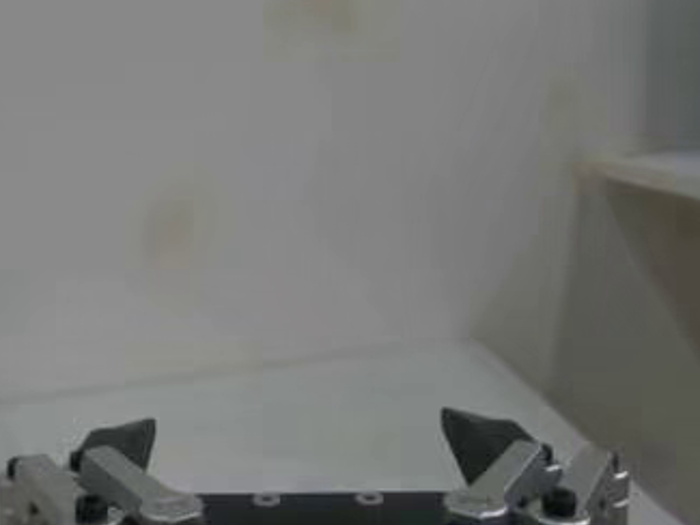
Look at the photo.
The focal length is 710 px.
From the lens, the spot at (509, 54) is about 25.3 in away.
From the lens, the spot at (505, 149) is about 26.1 in away.
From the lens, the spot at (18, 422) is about 22.2 in away.
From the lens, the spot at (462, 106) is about 25.3 in away.
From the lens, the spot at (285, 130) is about 24.0 in away.
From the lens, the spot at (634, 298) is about 28.6 in away.
